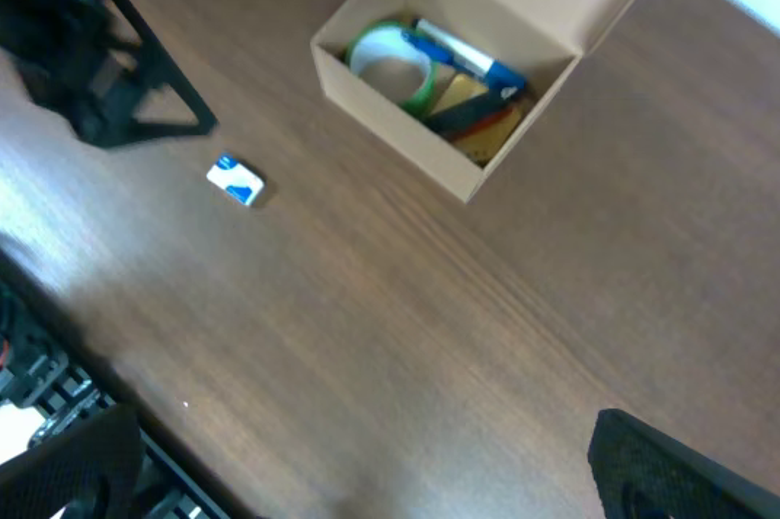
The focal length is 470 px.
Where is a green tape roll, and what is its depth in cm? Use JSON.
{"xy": [380, 45], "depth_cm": 48.6}
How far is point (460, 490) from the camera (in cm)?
45.0
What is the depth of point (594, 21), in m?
0.384
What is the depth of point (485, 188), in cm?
49.0
